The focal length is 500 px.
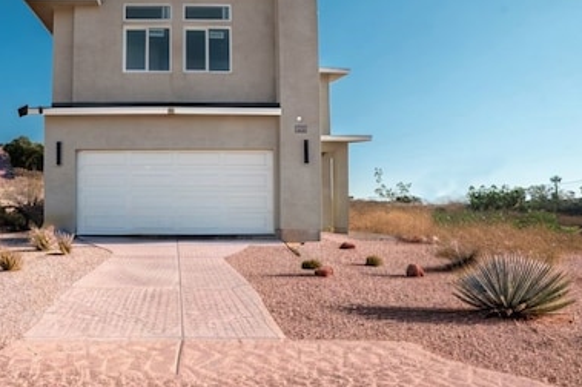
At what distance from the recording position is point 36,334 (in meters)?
5.27

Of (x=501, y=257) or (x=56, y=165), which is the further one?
(x=56, y=165)

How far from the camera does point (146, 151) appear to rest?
1450 cm

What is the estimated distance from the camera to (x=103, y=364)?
4.45 meters

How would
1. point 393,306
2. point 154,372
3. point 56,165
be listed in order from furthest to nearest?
point 56,165, point 393,306, point 154,372

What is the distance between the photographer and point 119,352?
483 cm

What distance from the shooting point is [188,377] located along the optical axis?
4.28 meters

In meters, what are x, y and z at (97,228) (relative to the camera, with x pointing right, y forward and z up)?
(-5.75, 14.27, -1.02)

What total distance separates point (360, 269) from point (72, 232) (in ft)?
27.6

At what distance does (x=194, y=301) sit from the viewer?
23.6 feet

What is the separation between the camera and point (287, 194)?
14899 mm

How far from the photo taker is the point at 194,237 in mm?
14685

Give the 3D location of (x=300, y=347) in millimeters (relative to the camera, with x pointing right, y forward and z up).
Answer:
(77, 5252, -1593)

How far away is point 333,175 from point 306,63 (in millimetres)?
4780

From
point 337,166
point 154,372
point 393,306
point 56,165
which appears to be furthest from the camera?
point 337,166

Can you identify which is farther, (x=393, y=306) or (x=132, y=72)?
(x=132, y=72)

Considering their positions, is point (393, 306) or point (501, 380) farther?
point (393, 306)

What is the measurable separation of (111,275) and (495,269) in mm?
6215

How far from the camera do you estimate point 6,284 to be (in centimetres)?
756

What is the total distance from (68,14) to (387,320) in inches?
534

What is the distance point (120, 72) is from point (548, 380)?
44.7ft

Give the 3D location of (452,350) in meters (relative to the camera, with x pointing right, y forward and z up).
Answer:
(1.61, 5.41, -1.60)

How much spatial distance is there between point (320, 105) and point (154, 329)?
483 inches
